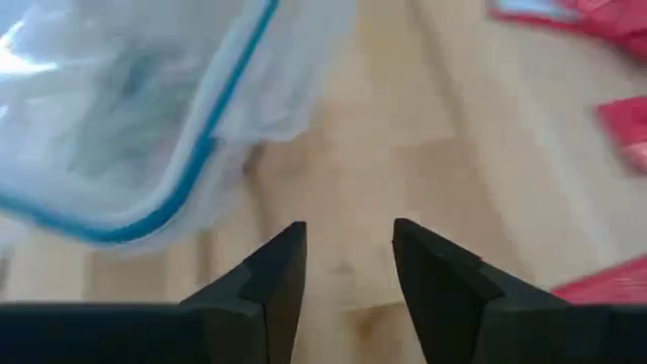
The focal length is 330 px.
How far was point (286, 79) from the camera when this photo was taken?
207 mm

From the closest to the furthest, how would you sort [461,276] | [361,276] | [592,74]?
[461,276]
[361,276]
[592,74]

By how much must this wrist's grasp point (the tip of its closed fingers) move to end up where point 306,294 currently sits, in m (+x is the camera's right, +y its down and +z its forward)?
(-0.018, 0.036, 0.052)

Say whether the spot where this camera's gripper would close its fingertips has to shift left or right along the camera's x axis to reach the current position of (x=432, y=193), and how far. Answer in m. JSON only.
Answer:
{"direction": "right", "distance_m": 0.049}

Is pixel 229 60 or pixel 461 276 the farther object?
pixel 229 60

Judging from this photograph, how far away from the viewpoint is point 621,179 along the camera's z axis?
172 millimetres

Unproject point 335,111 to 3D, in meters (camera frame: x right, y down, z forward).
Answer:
(0.008, -0.043, 0.197)

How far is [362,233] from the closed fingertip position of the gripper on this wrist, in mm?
63

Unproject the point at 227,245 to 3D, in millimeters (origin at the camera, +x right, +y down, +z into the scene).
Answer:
(-49, 33, 173)

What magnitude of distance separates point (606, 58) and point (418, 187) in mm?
147

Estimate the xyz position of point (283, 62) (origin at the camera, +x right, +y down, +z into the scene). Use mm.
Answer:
(-24, -78, 212)

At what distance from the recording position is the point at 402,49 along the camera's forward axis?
0.209 meters

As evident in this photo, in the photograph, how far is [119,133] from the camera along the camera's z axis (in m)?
0.201

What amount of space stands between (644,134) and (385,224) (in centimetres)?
15.2

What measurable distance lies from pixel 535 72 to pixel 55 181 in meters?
0.296

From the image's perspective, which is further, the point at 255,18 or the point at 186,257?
the point at 255,18

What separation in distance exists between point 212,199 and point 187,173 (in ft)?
0.076

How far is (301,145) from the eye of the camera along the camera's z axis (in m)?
0.191

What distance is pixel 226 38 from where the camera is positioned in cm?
22.2

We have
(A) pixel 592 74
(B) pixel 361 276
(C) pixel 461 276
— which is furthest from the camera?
(A) pixel 592 74

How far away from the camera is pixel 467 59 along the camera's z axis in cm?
20.5

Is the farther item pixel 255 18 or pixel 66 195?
pixel 255 18

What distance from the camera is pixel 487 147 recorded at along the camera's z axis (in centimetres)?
18.3

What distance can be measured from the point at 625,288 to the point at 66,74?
34.3 cm

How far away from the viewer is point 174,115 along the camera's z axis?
0.667 feet

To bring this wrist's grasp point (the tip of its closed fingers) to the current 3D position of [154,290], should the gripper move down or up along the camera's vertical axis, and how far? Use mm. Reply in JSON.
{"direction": "down", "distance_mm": 36}

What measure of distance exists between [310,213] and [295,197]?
0.041ft
